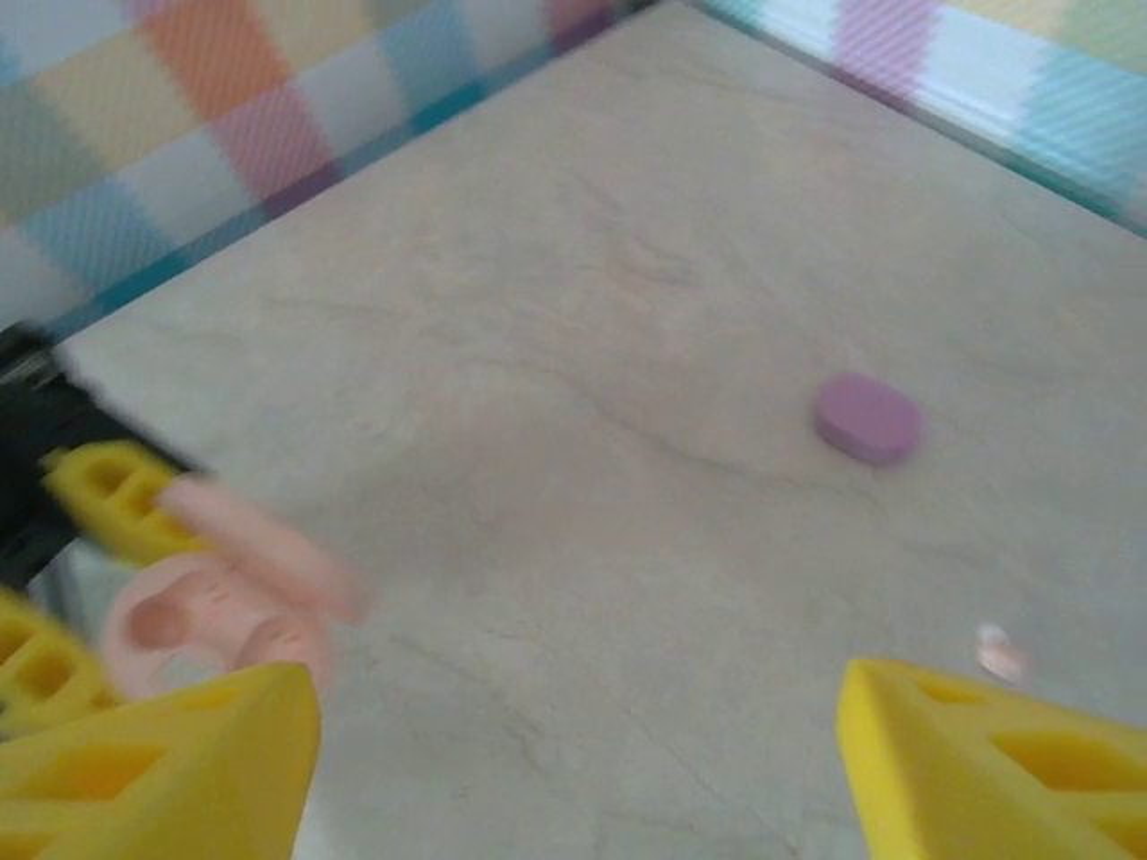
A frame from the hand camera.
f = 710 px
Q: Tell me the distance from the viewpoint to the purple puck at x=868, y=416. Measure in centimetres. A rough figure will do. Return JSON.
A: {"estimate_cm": 40}
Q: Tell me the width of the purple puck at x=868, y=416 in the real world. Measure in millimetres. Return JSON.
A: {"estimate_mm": 61}
